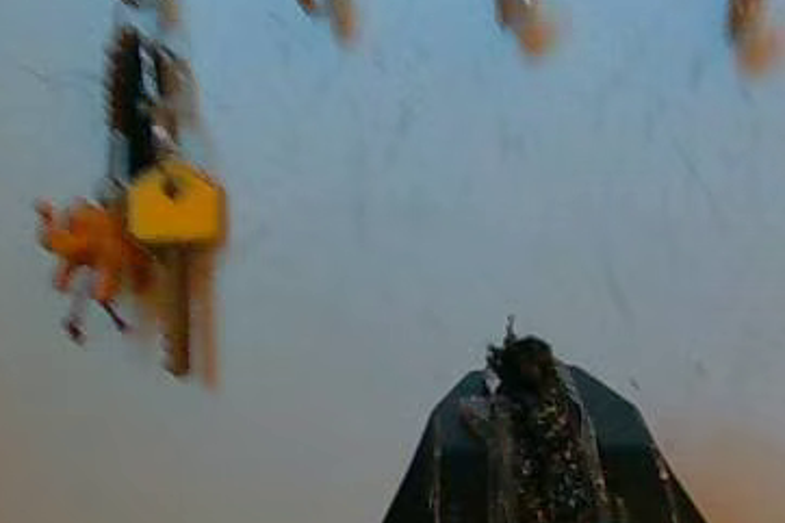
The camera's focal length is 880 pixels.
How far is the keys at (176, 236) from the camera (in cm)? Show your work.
Real size ≈ 4.6 cm
Edges: (176, 159), (176, 374)
Size in pixels = 374 − 159 = 215 px
Depth = focal length × real size ÷ size in pixels = 880 × 4.6 ÷ 215 = 18.8 cm
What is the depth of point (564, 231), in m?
0.16
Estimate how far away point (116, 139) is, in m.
0.19
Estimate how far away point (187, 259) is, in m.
0.19
